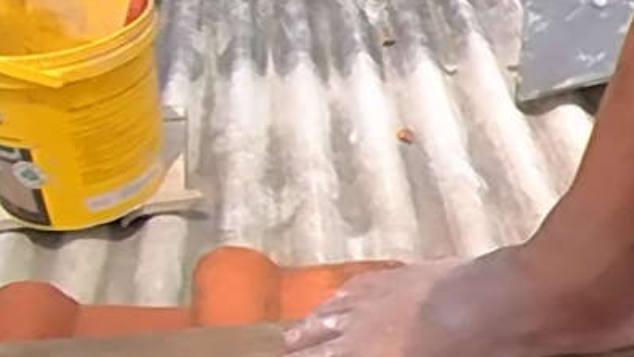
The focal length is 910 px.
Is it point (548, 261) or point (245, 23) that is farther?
point (245, 23)

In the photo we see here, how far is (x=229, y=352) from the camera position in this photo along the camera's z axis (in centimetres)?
62.0

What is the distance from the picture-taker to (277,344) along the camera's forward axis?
619mm

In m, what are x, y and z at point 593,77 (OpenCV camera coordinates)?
(0.304, -0.111, 0.989)

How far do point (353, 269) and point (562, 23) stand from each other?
19.86 inches

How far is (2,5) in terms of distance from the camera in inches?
33.80

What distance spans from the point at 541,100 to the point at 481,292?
0.510m

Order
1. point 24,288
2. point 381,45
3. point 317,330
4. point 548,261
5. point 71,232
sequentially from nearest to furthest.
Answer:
1. point 548,261
2. point 317,330
3. point 24,288
4. point 71,232
5. point 381,45

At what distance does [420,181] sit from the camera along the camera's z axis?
3.109ft

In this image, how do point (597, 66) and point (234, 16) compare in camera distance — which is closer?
point (597, 66)

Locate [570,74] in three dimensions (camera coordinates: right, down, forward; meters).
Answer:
(0.284, -0.116, 1.006)

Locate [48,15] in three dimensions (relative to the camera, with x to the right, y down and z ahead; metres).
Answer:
(-0.259, -0.158, 0.888)

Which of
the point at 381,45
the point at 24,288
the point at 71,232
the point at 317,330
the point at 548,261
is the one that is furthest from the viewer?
the point at 381,45

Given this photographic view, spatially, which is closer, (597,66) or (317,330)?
(317,330)

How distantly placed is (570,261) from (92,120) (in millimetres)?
435

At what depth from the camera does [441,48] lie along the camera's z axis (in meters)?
1.147

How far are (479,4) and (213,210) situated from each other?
54.1 centimetres

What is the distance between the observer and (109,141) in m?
0.814

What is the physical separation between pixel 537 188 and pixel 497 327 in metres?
0.392

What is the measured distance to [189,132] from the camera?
0.983 metres

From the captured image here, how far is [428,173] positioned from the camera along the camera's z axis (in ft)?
3.129

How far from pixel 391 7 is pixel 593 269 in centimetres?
75.1

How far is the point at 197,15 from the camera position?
1207 mm
